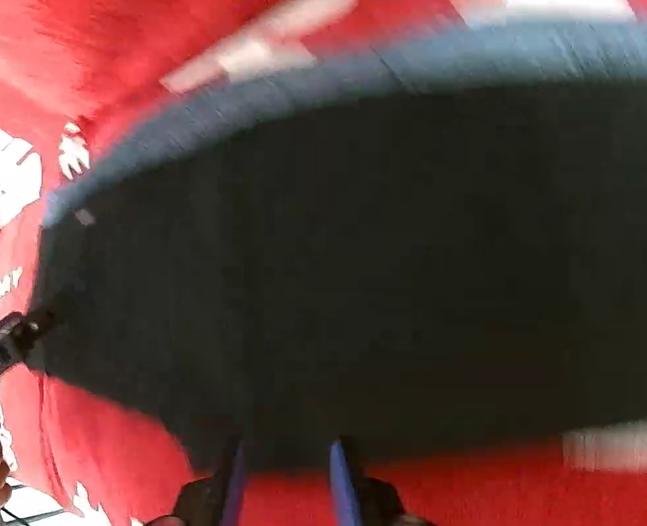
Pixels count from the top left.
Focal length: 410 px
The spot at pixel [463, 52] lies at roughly 18.0 centimetres from the camera.
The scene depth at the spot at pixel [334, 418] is 18.2 centimetres.
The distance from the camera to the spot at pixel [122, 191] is 27.6 centimetres.
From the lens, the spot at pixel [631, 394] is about 12.5 centimetres away.
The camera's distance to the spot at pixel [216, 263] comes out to 22.4 centimetres.
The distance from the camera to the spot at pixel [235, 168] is 22.8 centimetres.
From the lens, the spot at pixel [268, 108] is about 22.4 centimetres away.
